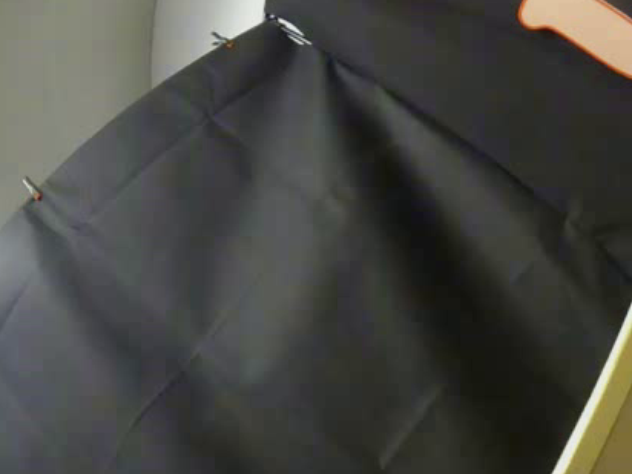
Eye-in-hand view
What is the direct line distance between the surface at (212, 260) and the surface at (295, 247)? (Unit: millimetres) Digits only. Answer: 159
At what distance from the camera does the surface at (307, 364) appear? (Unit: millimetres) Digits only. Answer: 797
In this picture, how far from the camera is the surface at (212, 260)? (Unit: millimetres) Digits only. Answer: 917
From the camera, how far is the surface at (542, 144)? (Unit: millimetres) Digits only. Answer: 818
